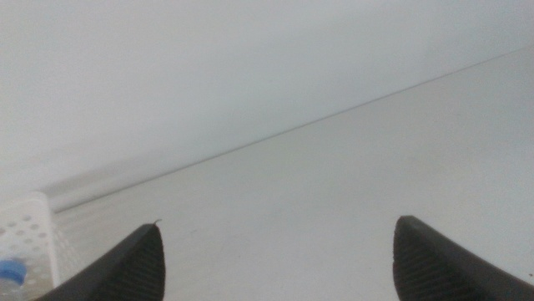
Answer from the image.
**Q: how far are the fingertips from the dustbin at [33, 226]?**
The gap is 0.390 m.

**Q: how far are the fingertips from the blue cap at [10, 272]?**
The gap is 0.435 m.

